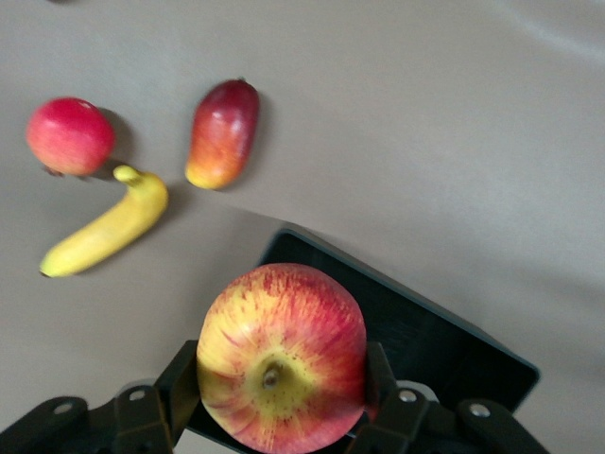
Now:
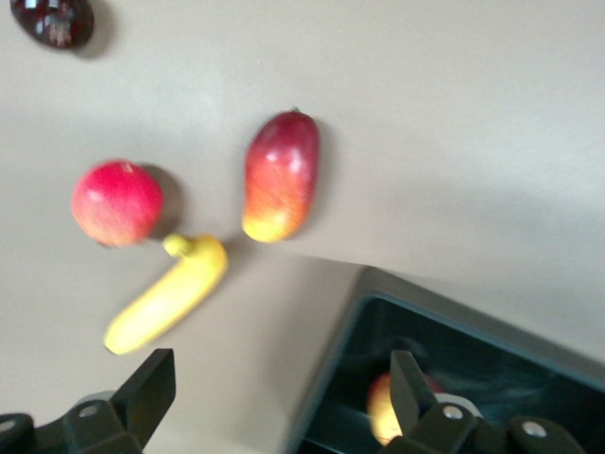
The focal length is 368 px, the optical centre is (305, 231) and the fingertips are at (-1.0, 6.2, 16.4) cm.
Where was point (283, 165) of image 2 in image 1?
[226, 122]
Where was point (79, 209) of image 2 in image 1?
[34, 135]
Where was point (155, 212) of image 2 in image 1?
[106, 149]
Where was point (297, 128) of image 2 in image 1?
[242, 94]
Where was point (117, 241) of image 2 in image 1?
[67, 170]
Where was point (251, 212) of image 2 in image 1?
[195, 159]
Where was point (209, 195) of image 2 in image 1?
[157, 143]
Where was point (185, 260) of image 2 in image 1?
[130, 191]
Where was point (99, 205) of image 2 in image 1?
[54, 133]
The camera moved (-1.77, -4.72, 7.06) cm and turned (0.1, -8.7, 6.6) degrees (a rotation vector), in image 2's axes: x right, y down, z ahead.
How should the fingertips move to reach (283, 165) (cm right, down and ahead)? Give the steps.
Match in image 1: (226, 122)
Lens distortion: small
Without the rotation = (226, 122) rotated by (-0.1, 8.7, -6.6) degrees = (271, 132)
Parallax in y = 132 - 165 = -33 px
Pixels from centre = 132 - 231 = -99 px
Depth = (focal length × move down - pixels from centre × move ahead) / parallax = (368 × (-4.72) - (-99) × 7.06) / (-33) = (-1736.96 - (-698.94)) / (-33) = -1038.02 / (-33) = 31.5 cm
Right of the camera = (x - centre x) × depth / focal length = (283 - 305) × 31.5 / 368 = -1.9 cm
Down from the camera = (y - centre y) × depth / focal length = (165 - 231) × 31.5 / 368 = -5.6 cm
Offset = (right, down, depth) - fingertips = (-1.9, -5.6, 31.5) - (-1.0, 6.2, 16.4) = (-0.9, -11.8, 15.1) cm
Between the fingers? no
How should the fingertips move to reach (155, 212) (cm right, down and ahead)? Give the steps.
Match in image 1: (106, 149)
Lens distortion: small
Without the rotation = (106, 149) rotated by (-0.1, 8.7, -6.6) degrees = (166, 174)
Parallax in y = 174 - 212 = -38 px
Pixels from centre = 174 - 231 = -57 px
Depth = (focal length × move down - pixels from centre × move ahead) / parallax = (368 × (-4.72) - (-57) × 7.06) / (-38) = (-1736.96 - (-402.42)) / (-38) = -1334.54 / (-38) = 35.1 cm
Right of the camera = (x - centre x) × depth / focal length = (155 - 305) × 35.1 / 368 = -14.3 cm
Down from the camera = (y - centre y) × depth / focal length = (212 - 231) × 35.1 / 368 = -1.8 cm
Offset = (right, down, depth) - fingertips = (-14.3, -1.8, 35.1) - (-1.0, 6.2, 16.4) = (-13.3, -8.0, 18.7) cm
Between the fingers? no
